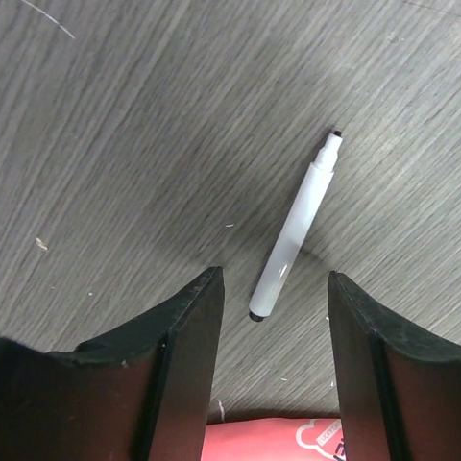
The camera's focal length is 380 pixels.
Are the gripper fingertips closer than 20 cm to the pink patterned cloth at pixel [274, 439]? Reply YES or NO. YES.
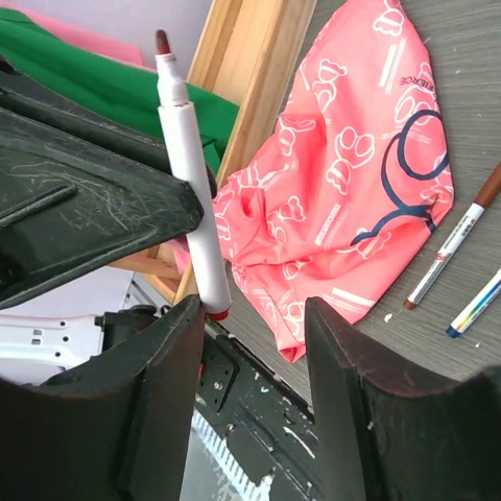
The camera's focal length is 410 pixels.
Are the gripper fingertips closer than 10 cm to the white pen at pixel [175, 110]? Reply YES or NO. YES.
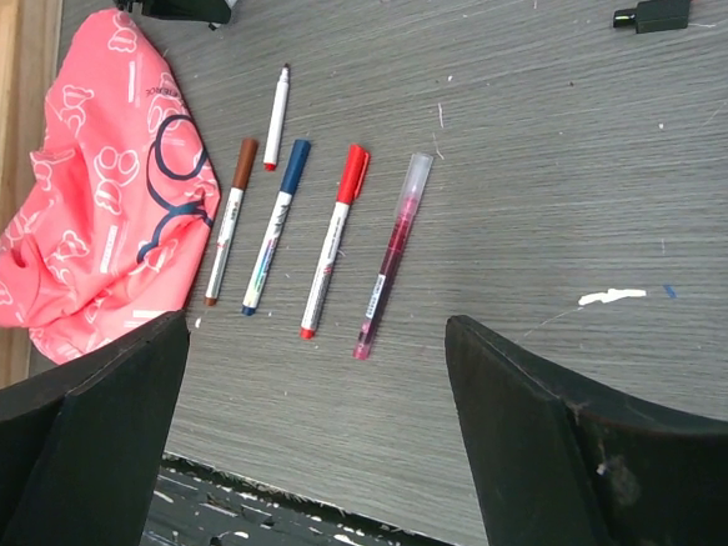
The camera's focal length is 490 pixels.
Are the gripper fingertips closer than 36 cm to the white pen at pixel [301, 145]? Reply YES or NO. YES.
